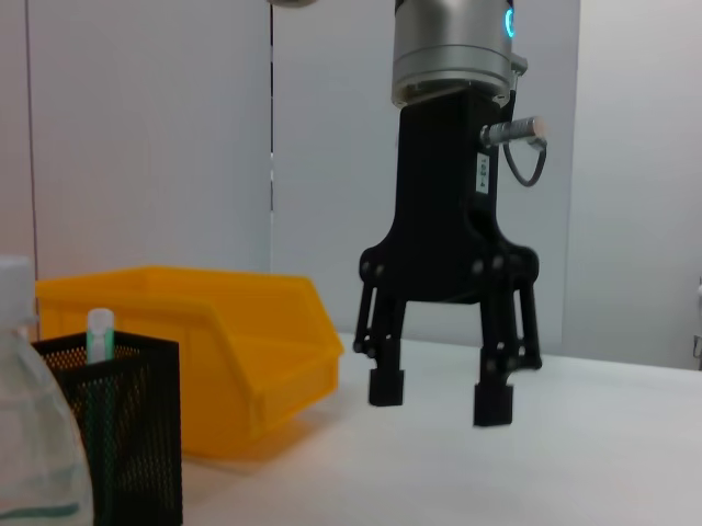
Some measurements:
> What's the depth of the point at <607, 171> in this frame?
roughly 220.0 cm
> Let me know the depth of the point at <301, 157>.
roughly 90.9 cm
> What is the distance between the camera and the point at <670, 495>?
roughly 44.1 cm
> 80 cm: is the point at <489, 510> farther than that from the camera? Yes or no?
no
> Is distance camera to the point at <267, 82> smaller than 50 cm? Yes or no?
no
